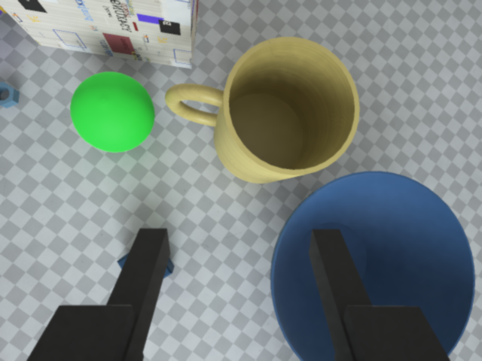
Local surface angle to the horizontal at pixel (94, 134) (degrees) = 49 degrees
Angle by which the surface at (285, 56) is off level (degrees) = 90 degrees
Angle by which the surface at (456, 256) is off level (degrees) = 76 degrees
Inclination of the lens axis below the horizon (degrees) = 81 degrees
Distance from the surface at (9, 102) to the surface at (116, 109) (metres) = 0.10 m
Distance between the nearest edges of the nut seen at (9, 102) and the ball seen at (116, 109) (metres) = 0.05 m
